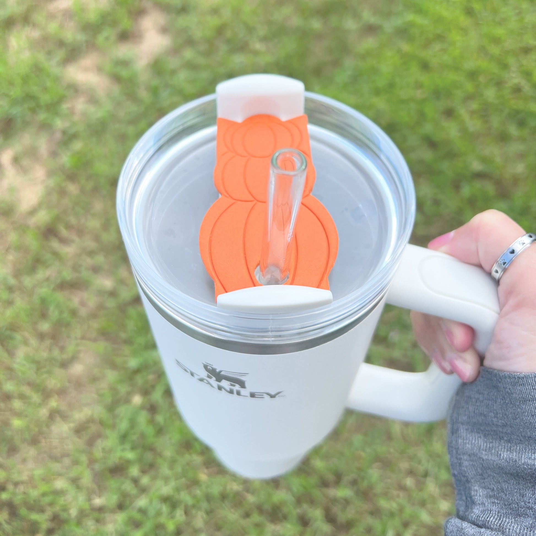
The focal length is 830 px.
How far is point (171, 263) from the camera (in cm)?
29.8
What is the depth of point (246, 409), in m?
0.32
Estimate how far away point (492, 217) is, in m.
0.32
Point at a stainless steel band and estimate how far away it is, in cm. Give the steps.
Location: (248, 344)
Endpoints: (156, 310), (362, 321)
Apparent span = sqrt((362 - 156)^2 + (321 - 310)^2) = 206 px
Real span: about 7.0 cm
Depth = focal length * real span / apparent span = 830 * 7.0 / 206 = 28.2 cm
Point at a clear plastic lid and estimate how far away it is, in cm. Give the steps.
Location: (189, 193)
Endpoints: (119, 221), (413, 215)
Apparent span = sqrt((413 - 119)^2 + (221 - 215)^2) = 294 px
Real span: about 11.0 cm
Depth = focal length * real span / apparent span = 830 * 11.0 / 294 = 31.1 cm
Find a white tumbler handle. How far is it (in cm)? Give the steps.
Location: (436, 299)
Endpoints: (390, 416), (461, 262)
Apparent span = sqrt((461 - 390)^2 + (416 - 262)^2) = 170 px
Real span: about 6.3 cm
Depth = focal length * real span / apparent span = 830 * 6.3 / 170 = 30.8 cm
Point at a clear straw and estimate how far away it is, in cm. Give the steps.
Location: (281, 214)
Endpoints: (270, 284), (291, 149)
Apparent span = sqrt((291 - 270)^2 + (284 - 149)^2) = 137 px
Real span: about 4.3 cm
Depth = focal length * real span / apparent span = 830 * 4.3 / 137 = 26.1 cm
